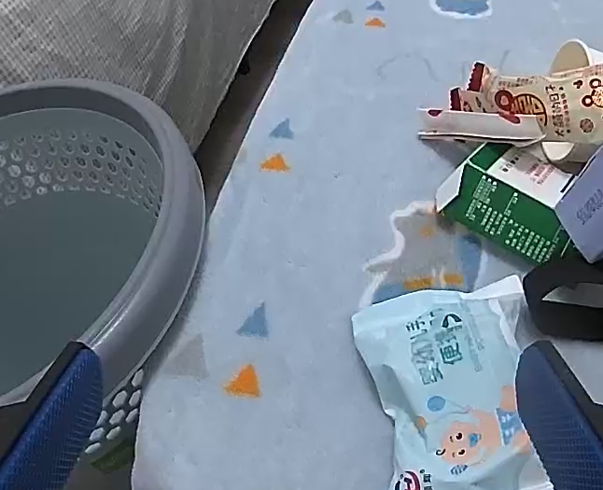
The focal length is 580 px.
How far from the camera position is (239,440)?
0.724ft

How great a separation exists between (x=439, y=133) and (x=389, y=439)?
179 mm

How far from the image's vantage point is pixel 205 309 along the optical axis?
261 mm

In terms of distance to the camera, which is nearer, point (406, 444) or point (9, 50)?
point (406, 444)

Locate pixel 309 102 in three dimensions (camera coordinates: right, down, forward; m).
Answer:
(0.005, -0.090, 0.355)

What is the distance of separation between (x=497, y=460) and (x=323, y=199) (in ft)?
0.552

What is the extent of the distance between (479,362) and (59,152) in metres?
0.317

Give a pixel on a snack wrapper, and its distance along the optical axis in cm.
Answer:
(558, 105), 25.3 cm

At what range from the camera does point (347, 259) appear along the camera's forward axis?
0.275 m

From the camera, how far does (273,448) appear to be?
0.218 metres

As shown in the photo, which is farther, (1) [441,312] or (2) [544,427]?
(1) [441,312]

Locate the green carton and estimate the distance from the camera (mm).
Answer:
[503, 199], 262 mm

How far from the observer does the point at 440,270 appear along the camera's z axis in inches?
10.58

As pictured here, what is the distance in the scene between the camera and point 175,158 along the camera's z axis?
285 mm

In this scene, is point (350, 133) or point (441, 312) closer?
point (441, 312)

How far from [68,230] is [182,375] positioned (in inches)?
9.32

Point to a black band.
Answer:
(596, 297)

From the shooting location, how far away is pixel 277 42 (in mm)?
1175

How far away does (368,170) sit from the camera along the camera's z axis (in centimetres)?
31.4

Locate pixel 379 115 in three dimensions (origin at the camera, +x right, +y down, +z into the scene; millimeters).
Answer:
(48, -79, 344)
